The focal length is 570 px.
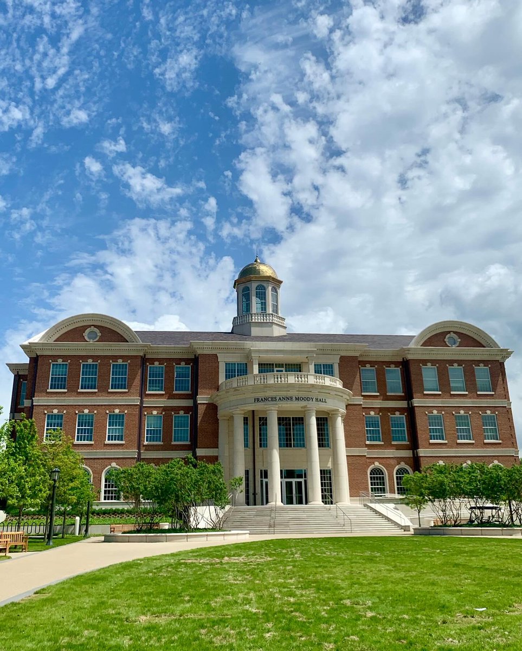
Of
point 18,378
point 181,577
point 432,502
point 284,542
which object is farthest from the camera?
point 18,378

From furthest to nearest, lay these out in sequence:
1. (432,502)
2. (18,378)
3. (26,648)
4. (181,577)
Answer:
1. (18,378)
2. (432,502)
3. (181,577)
4. (26,648)

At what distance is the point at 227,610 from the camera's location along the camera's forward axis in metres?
9.52

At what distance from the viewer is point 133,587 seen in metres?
11.8

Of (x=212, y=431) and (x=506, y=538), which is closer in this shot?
(x=506, y=538)

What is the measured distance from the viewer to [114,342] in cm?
4297

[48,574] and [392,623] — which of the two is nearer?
[392,623]

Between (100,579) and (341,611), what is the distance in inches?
250

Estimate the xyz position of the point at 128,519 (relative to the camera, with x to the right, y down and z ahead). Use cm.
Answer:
(-848, 1241, 3641)

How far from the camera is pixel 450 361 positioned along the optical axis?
45625 millimetres

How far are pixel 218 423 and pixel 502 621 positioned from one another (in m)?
33.5

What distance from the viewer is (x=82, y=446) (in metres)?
40.8

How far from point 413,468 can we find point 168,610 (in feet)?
121

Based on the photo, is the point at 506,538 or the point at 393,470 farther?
the point at 393,470

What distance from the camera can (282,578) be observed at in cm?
1304

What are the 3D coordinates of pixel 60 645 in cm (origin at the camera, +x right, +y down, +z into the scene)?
(-262, 419, 747)

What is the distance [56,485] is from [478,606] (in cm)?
2450

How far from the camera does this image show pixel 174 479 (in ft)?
95.1

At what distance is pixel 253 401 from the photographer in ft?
125

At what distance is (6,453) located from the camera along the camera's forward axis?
26.4 m

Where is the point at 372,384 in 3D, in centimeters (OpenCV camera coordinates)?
(878, 465, 4503)

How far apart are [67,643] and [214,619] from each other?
2292 millimetres

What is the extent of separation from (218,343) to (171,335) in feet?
21.5
